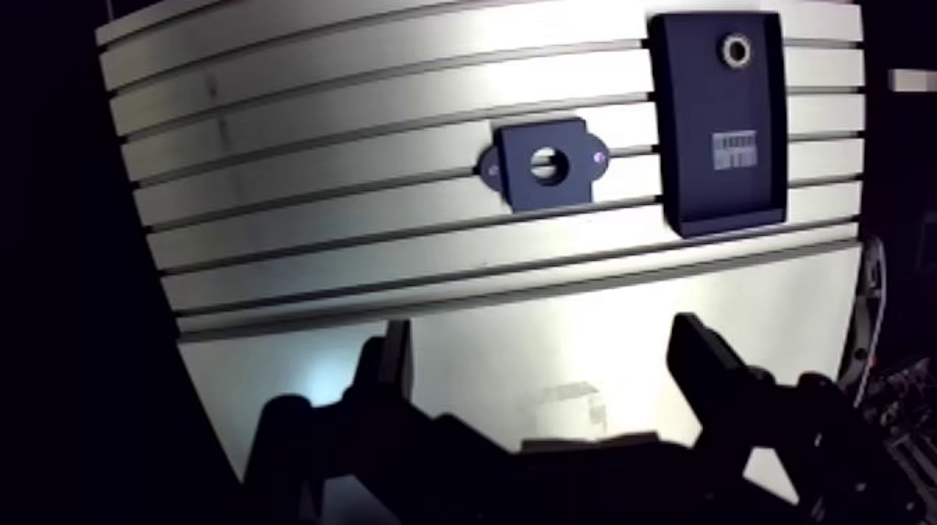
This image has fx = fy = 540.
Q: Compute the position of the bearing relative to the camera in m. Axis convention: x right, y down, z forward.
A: (0.271, -0.206, 0.422)
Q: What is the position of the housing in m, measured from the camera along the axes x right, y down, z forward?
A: (0.060, -0.084, 0.454)
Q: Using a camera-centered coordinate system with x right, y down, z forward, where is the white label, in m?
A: (0.279, -0.115, 0.460)
